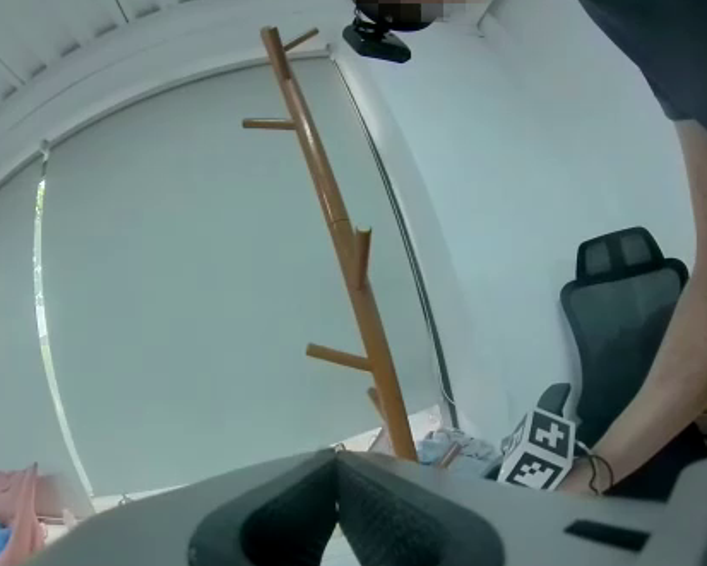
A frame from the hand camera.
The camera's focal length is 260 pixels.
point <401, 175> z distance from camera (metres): 1.15
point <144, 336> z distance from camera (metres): 0.89
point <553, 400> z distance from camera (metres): 0.70
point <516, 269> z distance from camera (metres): 1.01
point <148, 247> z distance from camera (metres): 0.96
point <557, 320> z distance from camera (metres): 1.01
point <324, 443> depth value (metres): 0.95
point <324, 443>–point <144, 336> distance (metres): 0.91
